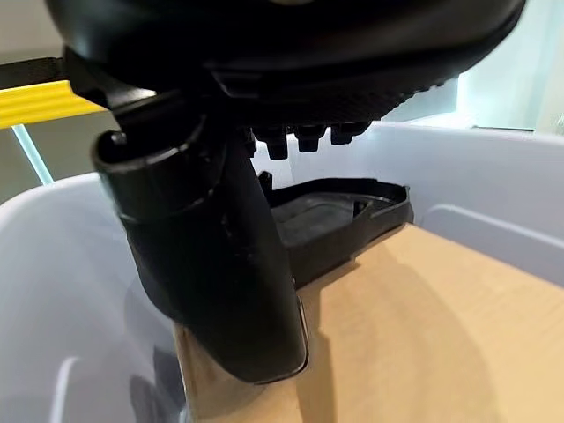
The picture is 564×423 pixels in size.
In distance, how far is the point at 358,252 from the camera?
17.4cm

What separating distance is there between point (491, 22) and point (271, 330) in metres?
0.08

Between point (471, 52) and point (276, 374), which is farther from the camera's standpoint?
point (276, 374)

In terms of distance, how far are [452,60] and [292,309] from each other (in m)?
0.07

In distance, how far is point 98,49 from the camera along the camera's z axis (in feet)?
0.15

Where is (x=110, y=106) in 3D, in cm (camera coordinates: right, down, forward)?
(-3.2, -2.1, 4.9)

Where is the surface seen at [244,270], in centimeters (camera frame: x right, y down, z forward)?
(-0.8, 1.2, 6.1)

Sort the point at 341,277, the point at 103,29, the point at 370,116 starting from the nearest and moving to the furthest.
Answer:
1. the point at 103,29
2. the point at 370,116
3. the point at 341,277

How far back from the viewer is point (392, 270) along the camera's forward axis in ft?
0.54

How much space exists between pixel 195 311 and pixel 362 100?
0.203ft

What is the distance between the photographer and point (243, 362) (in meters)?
0.08

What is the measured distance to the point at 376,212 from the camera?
7.26 inches

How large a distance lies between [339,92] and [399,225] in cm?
16.7

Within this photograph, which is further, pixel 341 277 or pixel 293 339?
pixel 341 277

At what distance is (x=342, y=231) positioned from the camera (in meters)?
0.16

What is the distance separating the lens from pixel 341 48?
0.151 feet

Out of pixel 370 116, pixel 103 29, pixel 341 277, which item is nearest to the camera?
pixel 103 29

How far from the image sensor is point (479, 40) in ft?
0.15

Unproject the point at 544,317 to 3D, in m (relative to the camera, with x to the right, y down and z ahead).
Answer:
(0.131, 0.049, 0.130)

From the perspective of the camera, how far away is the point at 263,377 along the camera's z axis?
0.08m

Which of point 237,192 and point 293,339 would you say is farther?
point 293,339

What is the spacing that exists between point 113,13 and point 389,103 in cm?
5.5

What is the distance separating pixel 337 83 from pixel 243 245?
3.8 cm
